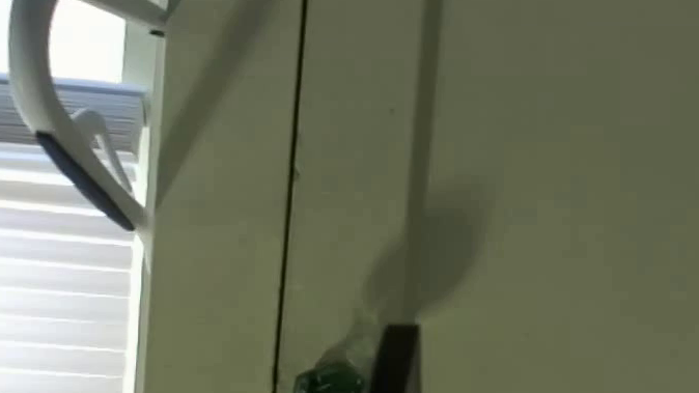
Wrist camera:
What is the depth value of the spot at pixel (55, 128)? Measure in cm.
19.2
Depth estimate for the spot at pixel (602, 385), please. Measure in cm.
28.5
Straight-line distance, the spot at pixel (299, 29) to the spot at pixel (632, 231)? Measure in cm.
14.4
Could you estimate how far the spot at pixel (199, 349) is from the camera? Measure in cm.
27.5
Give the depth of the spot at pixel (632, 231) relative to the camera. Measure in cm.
28.3
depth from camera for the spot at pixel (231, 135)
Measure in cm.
27.3
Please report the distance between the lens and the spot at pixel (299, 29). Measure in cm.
27.4
